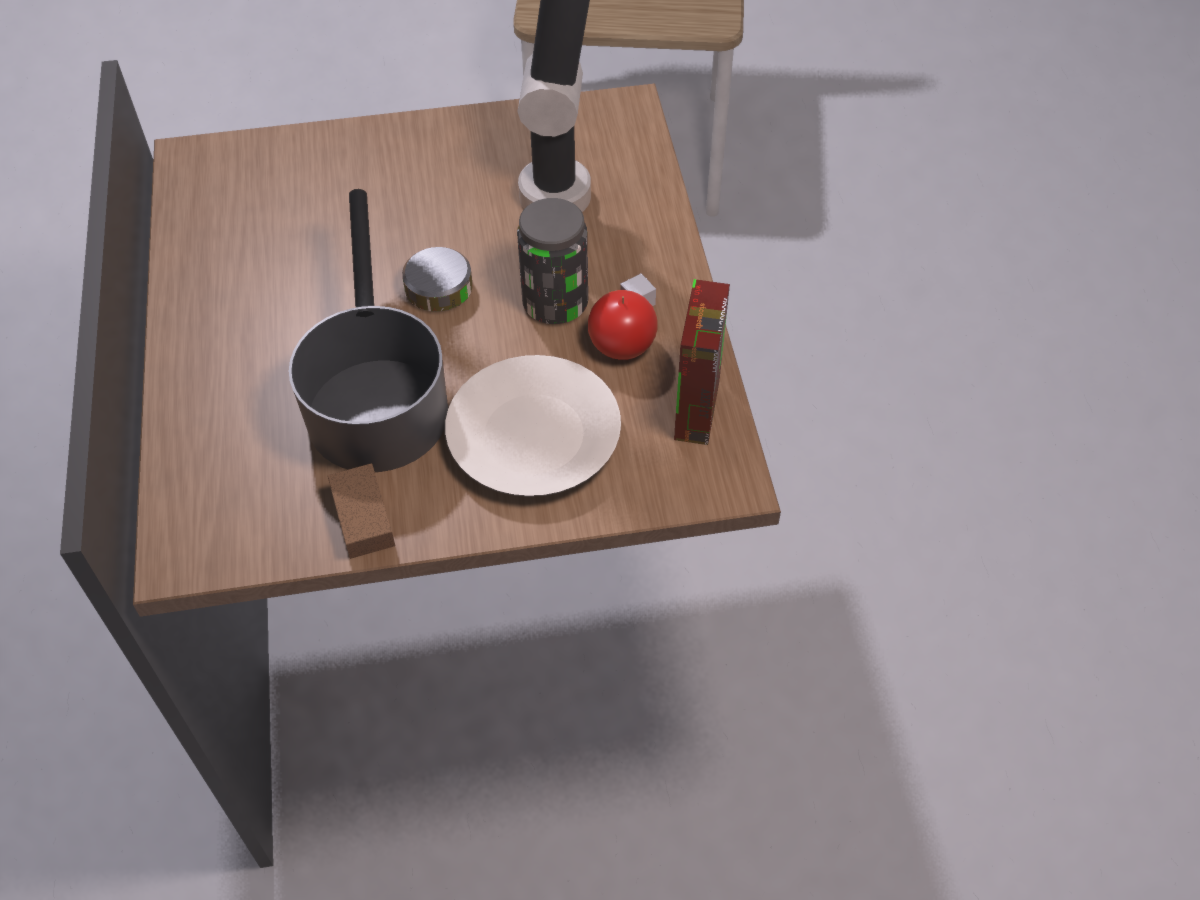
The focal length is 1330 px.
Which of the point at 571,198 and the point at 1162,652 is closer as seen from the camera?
the point at 571,198

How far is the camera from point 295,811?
6.885 ft

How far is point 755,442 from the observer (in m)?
1.529

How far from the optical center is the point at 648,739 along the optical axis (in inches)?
85.32

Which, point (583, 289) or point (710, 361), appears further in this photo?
point (583, 289)

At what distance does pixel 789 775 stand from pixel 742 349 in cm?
89.2

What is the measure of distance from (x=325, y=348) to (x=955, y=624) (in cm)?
126.3

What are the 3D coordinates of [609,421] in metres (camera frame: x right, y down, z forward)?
(0.011, -0.033, 1.524)

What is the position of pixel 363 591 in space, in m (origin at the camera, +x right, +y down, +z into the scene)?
(-0.415, 0.248, 2.332)

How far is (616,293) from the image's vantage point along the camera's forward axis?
1.567 meters

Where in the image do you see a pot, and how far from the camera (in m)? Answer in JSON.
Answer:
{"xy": [369, 374], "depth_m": 1.585}

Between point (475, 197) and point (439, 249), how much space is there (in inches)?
5.48

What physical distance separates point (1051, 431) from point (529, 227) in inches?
54.62

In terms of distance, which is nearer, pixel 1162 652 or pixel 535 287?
pixel 535 287

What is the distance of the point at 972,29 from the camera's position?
10.657 ft

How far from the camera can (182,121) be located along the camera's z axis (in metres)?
3.063

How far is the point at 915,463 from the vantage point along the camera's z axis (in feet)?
8.162

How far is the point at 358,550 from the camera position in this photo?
4.696ft

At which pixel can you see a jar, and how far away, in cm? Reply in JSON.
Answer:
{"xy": [553, 260], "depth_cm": 153.9}
